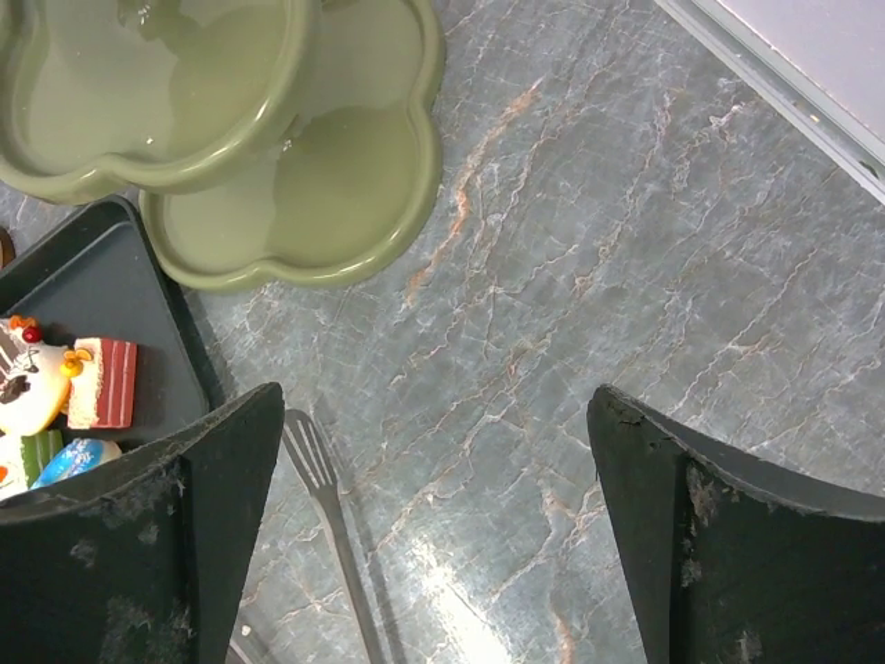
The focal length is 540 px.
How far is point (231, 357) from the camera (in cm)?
40.1
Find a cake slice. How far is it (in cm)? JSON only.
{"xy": [103, 390], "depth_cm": 39.5}
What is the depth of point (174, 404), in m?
0.408
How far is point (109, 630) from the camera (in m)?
0.073
